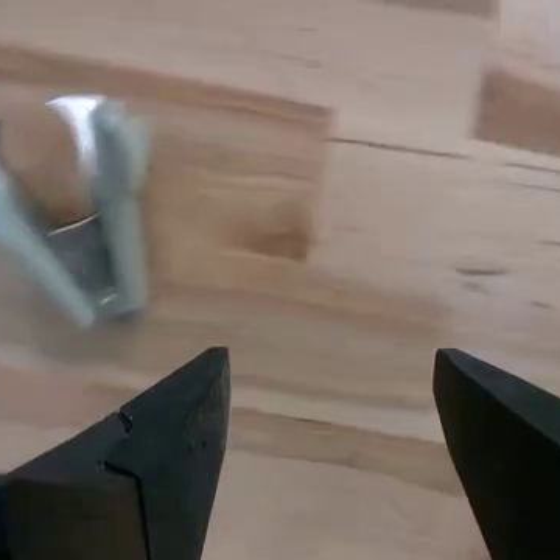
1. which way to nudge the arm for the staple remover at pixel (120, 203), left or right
left
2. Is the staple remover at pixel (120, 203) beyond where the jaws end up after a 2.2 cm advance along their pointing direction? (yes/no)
yes
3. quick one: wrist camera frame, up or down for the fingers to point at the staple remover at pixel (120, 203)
up
